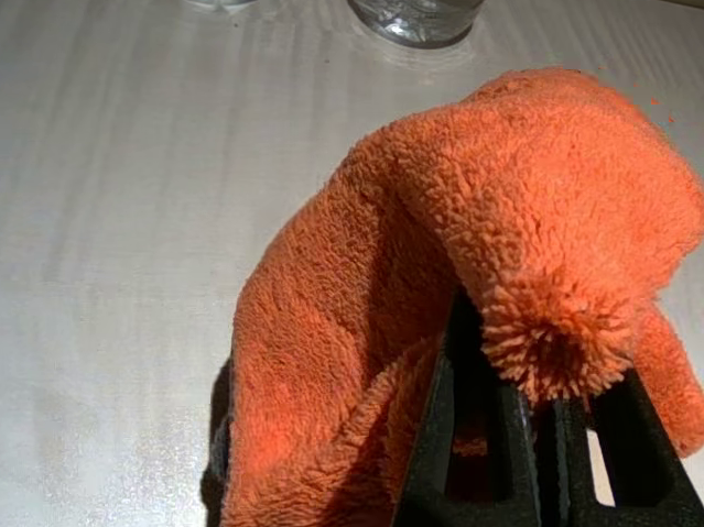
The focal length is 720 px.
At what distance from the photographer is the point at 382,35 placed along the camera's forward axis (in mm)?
332

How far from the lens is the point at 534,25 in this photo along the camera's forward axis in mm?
360

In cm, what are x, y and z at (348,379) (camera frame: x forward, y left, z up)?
(13.5, 0.0, -2.2)

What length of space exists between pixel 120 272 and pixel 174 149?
0.055 metres

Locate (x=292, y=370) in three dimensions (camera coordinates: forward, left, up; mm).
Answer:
(143, 11, -21)

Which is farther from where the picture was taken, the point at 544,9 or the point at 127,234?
the point at 544,9

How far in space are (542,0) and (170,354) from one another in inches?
10.39

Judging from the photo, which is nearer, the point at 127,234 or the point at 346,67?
the point at 127,234

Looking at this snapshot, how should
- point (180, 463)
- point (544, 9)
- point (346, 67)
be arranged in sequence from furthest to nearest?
point (544, 9), point (346, 67), point (180, 463)

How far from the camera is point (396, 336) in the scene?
132 mm

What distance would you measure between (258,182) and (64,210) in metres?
0.066

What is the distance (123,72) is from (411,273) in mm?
203

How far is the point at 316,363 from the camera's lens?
0.461ft

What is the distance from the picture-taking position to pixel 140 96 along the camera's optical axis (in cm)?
28.7

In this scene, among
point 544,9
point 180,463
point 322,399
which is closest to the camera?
point 322,399

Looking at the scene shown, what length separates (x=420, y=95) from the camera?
1.047 ft

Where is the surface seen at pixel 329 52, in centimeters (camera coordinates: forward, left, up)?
(32.0, 0.8, 9.1)

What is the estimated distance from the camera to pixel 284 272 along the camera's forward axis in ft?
0.490

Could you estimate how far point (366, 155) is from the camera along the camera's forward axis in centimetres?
13.3

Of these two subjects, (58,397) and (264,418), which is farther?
(58,397)

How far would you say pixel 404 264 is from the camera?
0.129 metres

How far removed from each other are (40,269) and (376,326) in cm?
15.2

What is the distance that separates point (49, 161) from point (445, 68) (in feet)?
0.554
